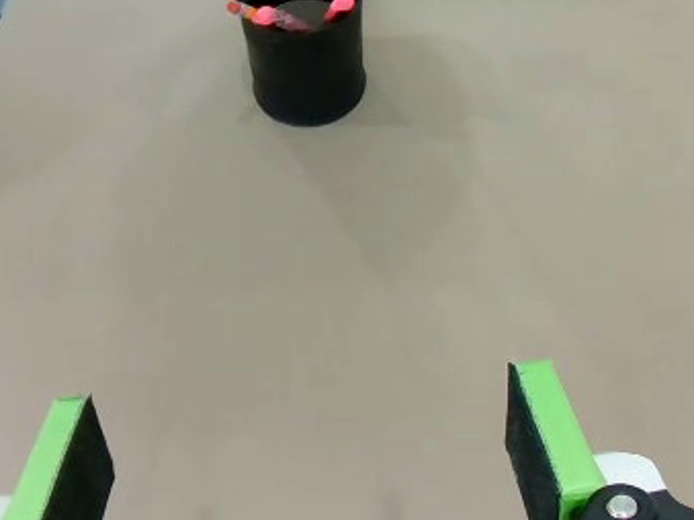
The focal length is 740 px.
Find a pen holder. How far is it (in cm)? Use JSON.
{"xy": [312, 78], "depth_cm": 47.4}
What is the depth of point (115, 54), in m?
0.569
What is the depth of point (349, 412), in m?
0.421
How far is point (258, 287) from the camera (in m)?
0.464
